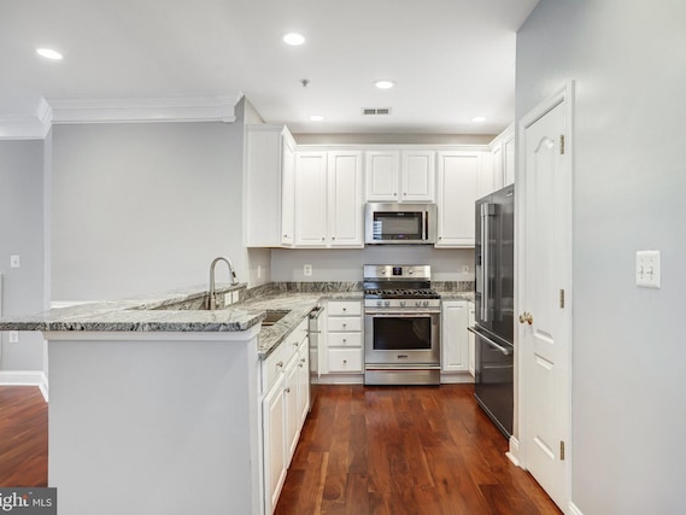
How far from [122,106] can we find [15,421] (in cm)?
267

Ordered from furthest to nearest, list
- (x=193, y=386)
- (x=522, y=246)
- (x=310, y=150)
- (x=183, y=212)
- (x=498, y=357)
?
1. (x=310, y=150)
2. (x=183, y=212)
3. (x=498, y=357)
4. (x=522, y=246)
5. (x=193, y=386)

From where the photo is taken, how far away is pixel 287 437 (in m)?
2.12

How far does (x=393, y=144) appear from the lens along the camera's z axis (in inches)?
167

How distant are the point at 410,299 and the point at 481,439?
1426 mm

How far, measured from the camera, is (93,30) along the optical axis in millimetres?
2394

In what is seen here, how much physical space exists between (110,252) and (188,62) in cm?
179

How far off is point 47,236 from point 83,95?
1.29m

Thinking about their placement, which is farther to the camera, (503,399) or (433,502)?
(503,399)

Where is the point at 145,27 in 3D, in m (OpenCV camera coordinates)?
(-1.17, -1.37, 2.34)

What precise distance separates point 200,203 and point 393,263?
6.88 feet

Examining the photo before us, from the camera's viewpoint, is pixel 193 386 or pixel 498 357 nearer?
pixel 193 386

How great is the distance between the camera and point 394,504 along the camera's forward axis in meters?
1.93

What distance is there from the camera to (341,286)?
14.3ft

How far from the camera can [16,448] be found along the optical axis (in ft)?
8.75

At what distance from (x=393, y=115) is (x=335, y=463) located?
3.01m

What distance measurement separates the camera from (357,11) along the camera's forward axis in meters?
2.15

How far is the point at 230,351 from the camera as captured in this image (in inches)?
56.6

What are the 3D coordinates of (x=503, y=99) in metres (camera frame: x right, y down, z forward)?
(1.41, -1.38, 3.30)

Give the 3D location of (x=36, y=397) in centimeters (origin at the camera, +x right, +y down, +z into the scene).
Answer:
(-280, 128, 365)

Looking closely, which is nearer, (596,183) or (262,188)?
(596,183)

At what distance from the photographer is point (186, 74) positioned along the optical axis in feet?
9.60

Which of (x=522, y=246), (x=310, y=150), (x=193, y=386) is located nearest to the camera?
(x=193, y=386)
